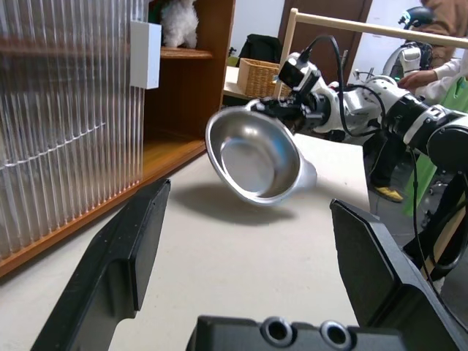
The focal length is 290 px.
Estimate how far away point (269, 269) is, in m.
0.265
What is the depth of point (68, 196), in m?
0.234
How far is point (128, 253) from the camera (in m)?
0.067
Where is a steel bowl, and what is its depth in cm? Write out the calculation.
Pixel: (254, 153)
Edge pixels: (224, 109), (284, 197)
Size in the image = √((284 - 224)² + (197 - 109)²) = 107 px
Real size ≈ 13.8 cm
Distance = focal length · real size / size in the image = 290 · 13.8 / 107 = 37.4 cm
